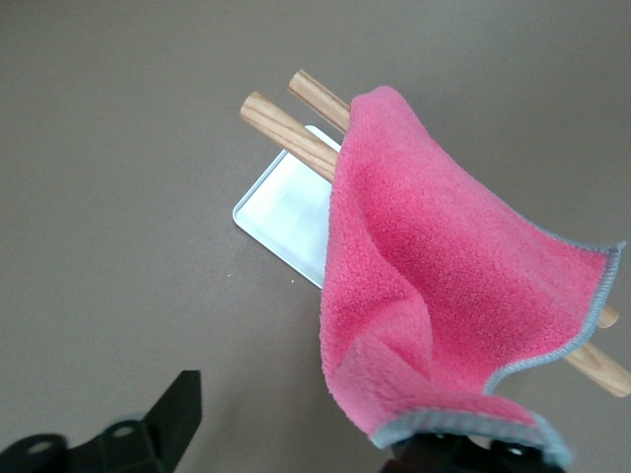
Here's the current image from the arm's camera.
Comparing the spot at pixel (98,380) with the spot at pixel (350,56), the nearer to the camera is the spot at pixel (98,380).
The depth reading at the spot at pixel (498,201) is 19.8 cm.
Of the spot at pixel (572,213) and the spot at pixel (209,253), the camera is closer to the spot at pixel (209,253).
